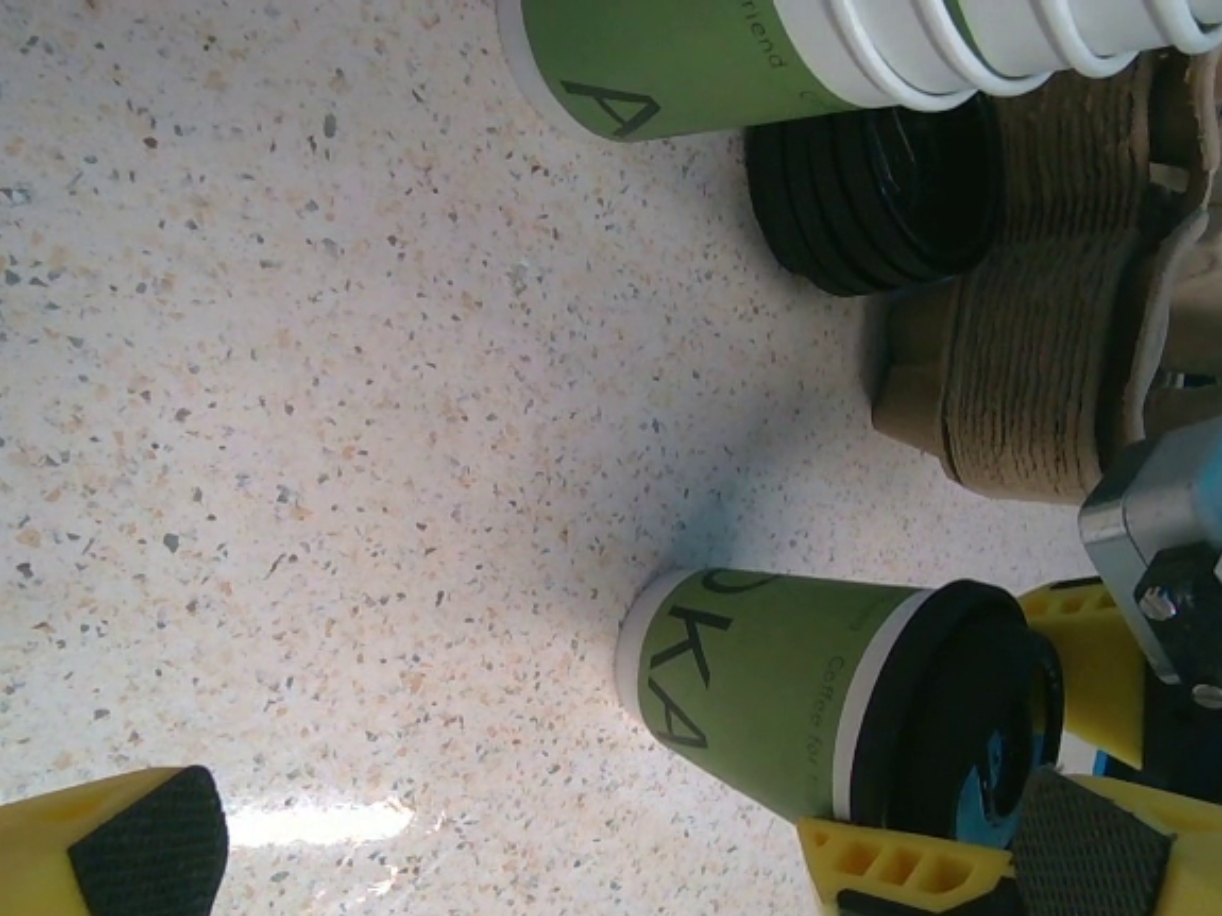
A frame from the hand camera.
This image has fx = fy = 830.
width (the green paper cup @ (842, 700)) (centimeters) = 6.5
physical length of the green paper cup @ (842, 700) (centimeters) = 13.4
